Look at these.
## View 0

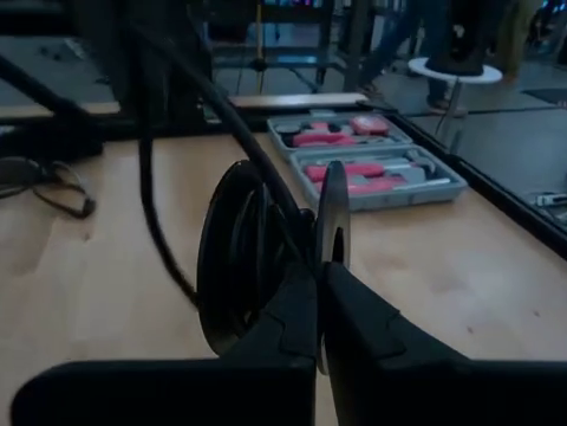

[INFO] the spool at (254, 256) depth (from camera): 5in
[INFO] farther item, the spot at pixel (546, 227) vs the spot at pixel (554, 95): the spot at pixel (554, 95)
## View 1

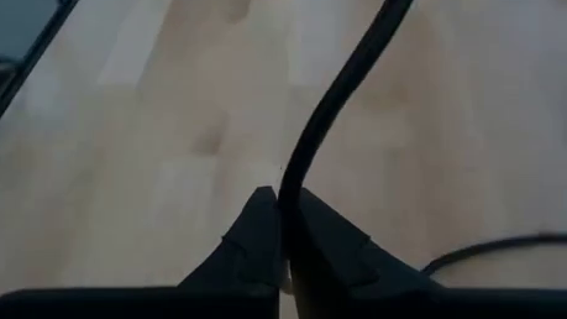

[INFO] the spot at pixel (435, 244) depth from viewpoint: 9in
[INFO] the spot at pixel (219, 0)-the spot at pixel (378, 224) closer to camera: the spot at pixel (378, 224)
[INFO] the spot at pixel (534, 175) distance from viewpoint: 10in
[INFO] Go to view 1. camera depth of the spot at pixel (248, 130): 11in
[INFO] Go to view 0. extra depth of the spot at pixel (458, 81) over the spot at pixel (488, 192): 44in
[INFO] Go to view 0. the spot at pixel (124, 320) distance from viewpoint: 12in
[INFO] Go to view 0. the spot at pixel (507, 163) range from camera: 96in
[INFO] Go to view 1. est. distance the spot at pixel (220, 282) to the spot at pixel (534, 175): 10in
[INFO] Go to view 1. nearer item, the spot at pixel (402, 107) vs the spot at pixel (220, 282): the spot at pixel (220, 282)
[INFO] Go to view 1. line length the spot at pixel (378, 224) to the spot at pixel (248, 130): 4in
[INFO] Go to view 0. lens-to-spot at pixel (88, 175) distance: 19in
